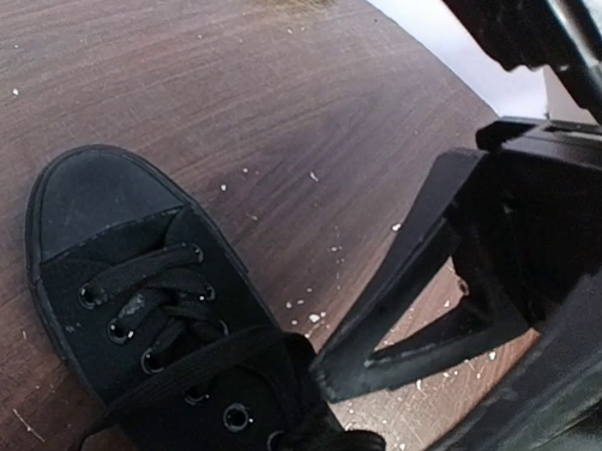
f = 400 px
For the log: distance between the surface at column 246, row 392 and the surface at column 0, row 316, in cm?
~12 cm

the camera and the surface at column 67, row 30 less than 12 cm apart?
No

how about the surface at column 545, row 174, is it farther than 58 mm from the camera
Yes

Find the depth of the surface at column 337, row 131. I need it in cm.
~31 cm

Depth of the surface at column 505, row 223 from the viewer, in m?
~0.11 m

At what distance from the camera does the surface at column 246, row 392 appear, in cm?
~12 cm

